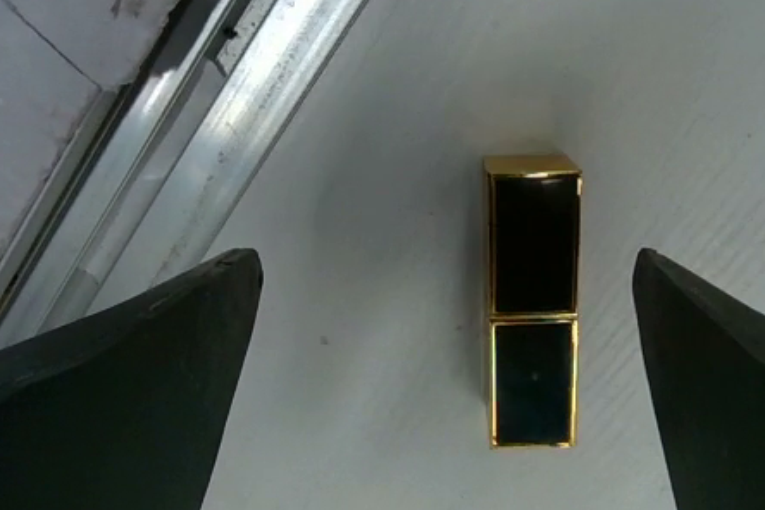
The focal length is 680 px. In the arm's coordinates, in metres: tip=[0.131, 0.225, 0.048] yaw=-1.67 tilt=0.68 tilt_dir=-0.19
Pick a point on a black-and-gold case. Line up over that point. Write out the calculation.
Black-and-gold case: pixel (533, 302)
Where the gripper would land: (439, 224)
Offset right in the picture ≈ 0.022 m
Offset up in the picture ≈ -0.014 m
Picture right, in the arm's axes = (cos(yaw), sin(yaw)) = (cos(-1.67), sin(-1.67)) = (-0.099, -0.995)
Picture up, in the arm's axes = (-sin(yaw), cos(yaw)) = (0.995, -0.099)
Move = offset right · picture right + offset up · picture up = 0.022 · (-0.099, -0.995) + (-0.014) · (0.995, -0.099) = (-0.016, -0.021) m
New position = tip + move = (0.131, 0.225) + (-0.016, -0.021) = (0.115, 0.204) m
Length of the move = √((-0.016)² + (-0.021)²) = 0.026 m
Already lined up (within 0.02 m)? 0.026 ≥ 0.02, so no
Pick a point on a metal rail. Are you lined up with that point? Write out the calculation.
Metal rail: pixel (292, 9)
Where the gripper would land: (439, 224)
Offset right in the picture ≈ -0.038 m
Offset up in the picture ≈ 0.057 m
Picture right, in the arm's axes = (cos(yaw), sin(yaw)) = (cos(-1.67), sin(-1.67)) = (-0.099, -0.995)
Picture up, in the arm's axes = (-sin(yaw), cos(yaw)) = (0.995, -0.099)
Move = offset right · picture right + offset up · picture up = -0.038 · (-0.099, -0.995) + 0.057 · (0.995, -0.099) = (0.060, 0.032) m
New position = tip + move = (0.131, 0.225) + (0.060, 0.032) = (0.191, 0.257) m
Length of the move = √(0.060² + 0.032²) = 0.068 m
Lined up (within 0.02 m)? 0.068 ≥ 0.02, so no
